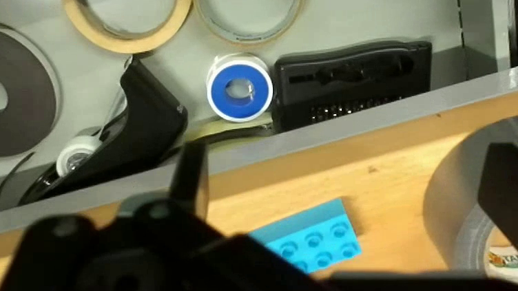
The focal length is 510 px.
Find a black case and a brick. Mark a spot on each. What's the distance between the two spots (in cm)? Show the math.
Black case: pixel (353, 82), depth ≈ 41.0 cm
Brick: pixel (314, 236), depth ≈ 30.0 cm
Offset in the image plane ≈ 11.3 cm
Depth offset = 41.0 − 30.0 = 11.0 cm
Total distance = √(offset in the image plane² + depth offset²) = √(11.3² + 11.0²) = 15.8 cm
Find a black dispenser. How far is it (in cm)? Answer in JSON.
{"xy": [122, 131], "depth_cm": 39.6}
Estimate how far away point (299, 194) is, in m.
0.308
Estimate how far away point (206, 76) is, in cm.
42.1
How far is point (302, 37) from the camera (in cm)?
40.9
